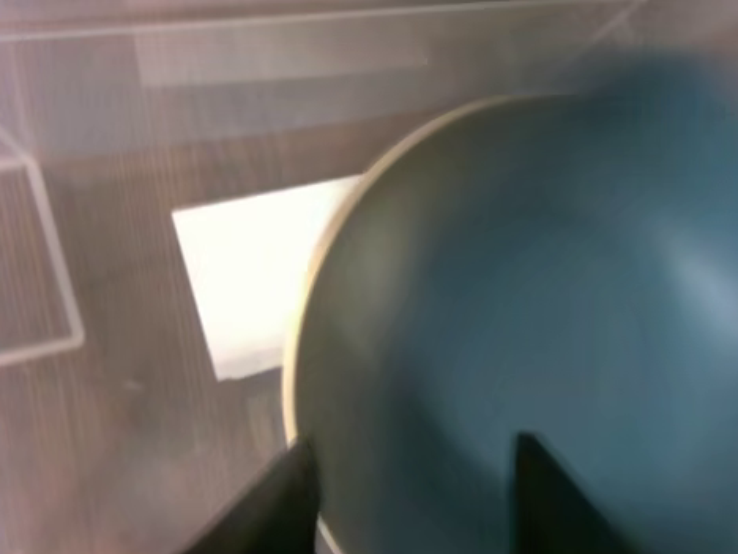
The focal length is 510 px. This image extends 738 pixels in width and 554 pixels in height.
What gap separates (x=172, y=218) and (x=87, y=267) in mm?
37

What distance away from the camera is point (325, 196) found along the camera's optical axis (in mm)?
228

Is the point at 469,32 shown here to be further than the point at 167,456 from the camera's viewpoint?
Yes

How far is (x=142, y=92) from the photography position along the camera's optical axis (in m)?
0.21

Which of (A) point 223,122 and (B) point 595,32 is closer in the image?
(A) point 223,122

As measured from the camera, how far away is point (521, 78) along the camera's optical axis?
25.5 centimetres

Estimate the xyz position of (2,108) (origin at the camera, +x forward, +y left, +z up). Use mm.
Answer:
(199, 136, 63)

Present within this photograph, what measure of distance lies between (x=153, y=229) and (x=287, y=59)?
9.2cm

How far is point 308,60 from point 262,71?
2.1 cm

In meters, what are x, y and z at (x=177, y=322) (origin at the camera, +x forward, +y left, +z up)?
(0.215, 0.078, -0.019)

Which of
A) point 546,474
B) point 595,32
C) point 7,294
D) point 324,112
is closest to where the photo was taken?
point 546,474

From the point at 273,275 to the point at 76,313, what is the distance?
0.08 metres

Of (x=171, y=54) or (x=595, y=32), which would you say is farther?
(x=595, y=32)

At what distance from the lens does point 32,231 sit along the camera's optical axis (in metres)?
0.20

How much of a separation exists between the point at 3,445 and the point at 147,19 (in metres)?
0.17

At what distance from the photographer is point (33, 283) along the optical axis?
202 mm

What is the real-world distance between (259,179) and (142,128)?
4.9 cm

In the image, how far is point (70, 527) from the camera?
206mm

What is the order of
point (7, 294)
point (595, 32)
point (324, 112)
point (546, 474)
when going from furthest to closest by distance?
point (595, 32)
point (324, 112)
point (7, 294)
point (546, 474)

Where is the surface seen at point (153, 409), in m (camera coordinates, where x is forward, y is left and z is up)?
(0.213, 0.086, -0.054)

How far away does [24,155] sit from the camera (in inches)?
7.89

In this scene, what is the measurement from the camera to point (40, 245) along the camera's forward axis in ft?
0.66

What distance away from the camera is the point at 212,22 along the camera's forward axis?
217 millimetres
